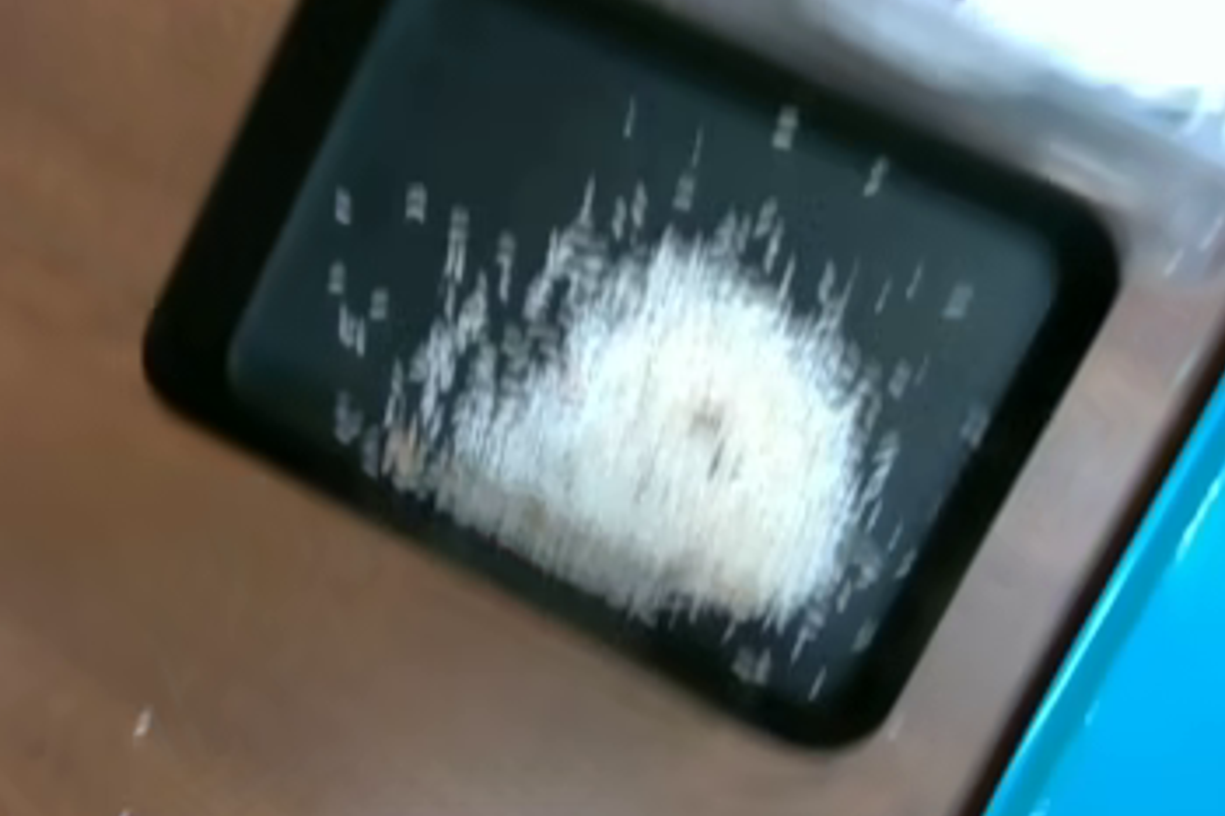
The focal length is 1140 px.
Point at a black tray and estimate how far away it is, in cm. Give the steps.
Position in the image: (481, 85)
Edges: (244, 137), (1000, 502)
Size in the image = √((1000 - 244)² + (502 - 137)²) = 840 px
Actual size ≈ 27.8 cm
Depth = focal length · actual size / size in the image = 1140 · 27.8 / 840 = 37.7 cm
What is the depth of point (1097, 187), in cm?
35.0
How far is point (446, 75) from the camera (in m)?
0.39
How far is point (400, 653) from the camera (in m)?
0.40
